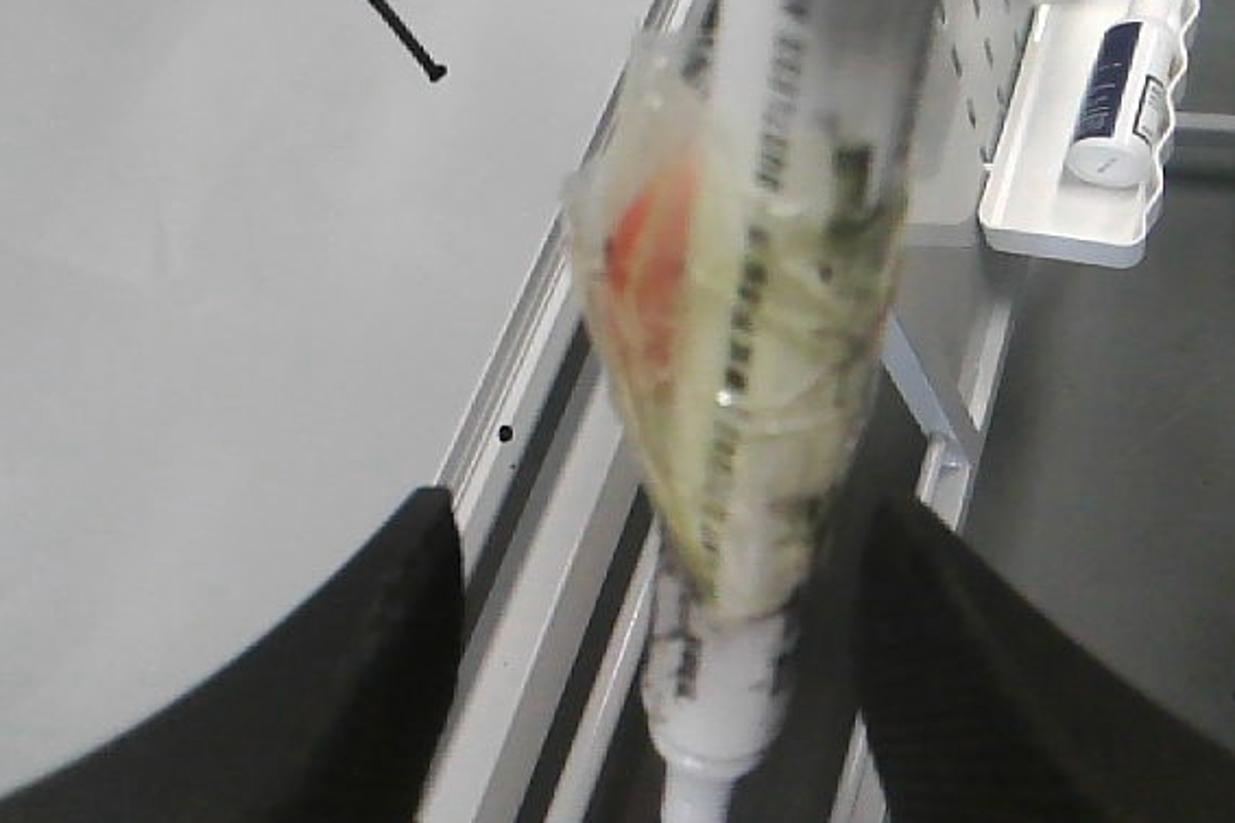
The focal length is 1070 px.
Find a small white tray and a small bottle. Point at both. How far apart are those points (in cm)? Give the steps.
Small white tray: pixel (1041, 210), depth: about 59.7 cm
Small bottle: pixel (1124, 112), depth: about 58.1 cm
Offset across the image: about 6.4 cm
Depth offset = 59.7 - 58.1 = 1.6 cm
Distance = sqrt(offset across the image^2 + depth offset^2) = sqrt(6.4^2 + 1.6^2) = 6.6 cm
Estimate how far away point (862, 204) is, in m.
0.076
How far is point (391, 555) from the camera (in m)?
0.094
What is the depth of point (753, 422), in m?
0.086
